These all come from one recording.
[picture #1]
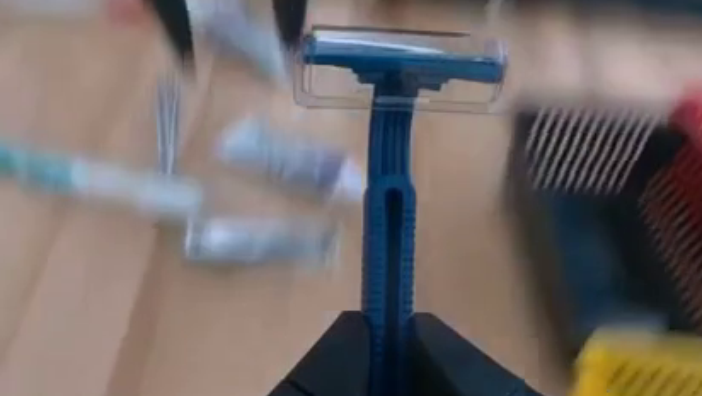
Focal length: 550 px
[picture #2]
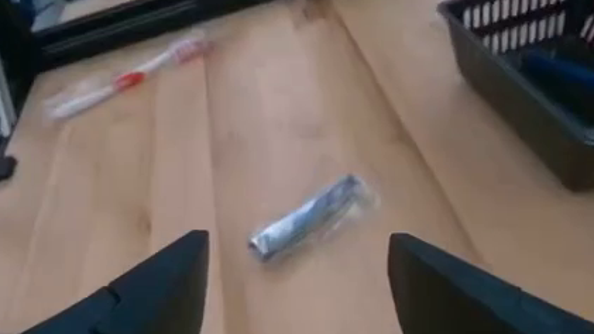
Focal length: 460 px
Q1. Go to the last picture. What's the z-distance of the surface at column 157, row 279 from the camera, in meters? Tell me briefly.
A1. Somewhere near 0.076 metres.

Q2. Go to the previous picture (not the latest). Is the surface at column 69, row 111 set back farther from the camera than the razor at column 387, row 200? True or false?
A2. True.

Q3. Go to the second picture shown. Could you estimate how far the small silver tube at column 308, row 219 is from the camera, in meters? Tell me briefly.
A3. 0.270 metres or so.

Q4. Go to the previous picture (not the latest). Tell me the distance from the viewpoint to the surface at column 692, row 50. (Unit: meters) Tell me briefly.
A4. 0.481 metres or so.

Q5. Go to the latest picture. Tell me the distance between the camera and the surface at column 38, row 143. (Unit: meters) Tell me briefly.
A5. Around 0.397 metres.

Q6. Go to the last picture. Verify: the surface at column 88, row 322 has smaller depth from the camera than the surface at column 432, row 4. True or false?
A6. True.

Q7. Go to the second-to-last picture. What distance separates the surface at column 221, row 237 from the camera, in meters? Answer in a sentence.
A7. Its depth is about 0.275 metres.

